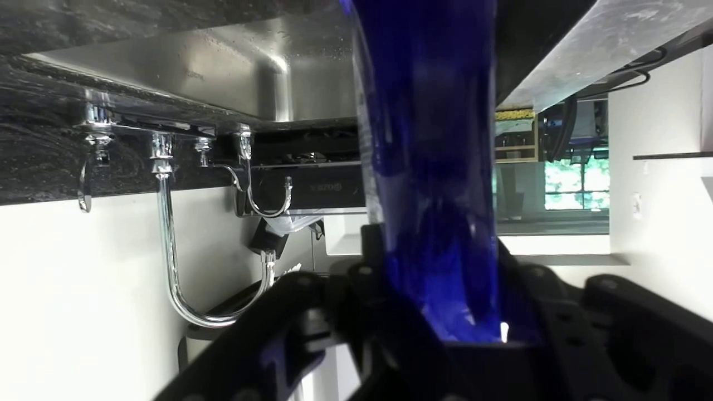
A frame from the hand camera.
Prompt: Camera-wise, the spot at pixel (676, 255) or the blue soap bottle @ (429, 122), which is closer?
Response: blue soap bottle @ (429, 122)

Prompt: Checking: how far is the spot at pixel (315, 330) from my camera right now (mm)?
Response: 117

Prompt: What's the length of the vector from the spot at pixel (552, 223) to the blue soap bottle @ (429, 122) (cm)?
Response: 567.4

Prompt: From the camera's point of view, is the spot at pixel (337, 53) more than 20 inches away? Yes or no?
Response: Yes

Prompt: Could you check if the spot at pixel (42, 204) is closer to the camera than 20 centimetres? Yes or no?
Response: No

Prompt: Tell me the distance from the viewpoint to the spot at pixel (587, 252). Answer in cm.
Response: 489.1

